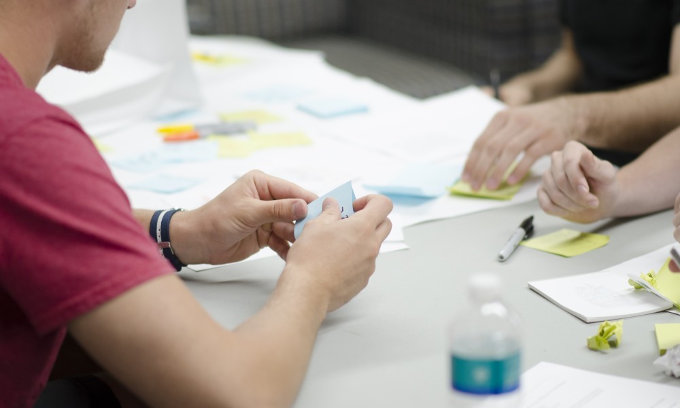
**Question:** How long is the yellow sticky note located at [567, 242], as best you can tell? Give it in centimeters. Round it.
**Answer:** roughly 9 cm

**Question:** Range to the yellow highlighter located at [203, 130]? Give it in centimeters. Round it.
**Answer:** roughly 148 cm

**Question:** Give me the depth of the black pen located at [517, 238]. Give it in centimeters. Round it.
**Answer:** roughly 112 cm

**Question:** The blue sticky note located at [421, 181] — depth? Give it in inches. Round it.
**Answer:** roughly 50 in

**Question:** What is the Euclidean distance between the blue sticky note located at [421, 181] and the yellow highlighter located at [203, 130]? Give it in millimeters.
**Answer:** roughly 351 mm

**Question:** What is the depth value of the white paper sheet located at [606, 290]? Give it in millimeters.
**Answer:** roughly 1022 mm

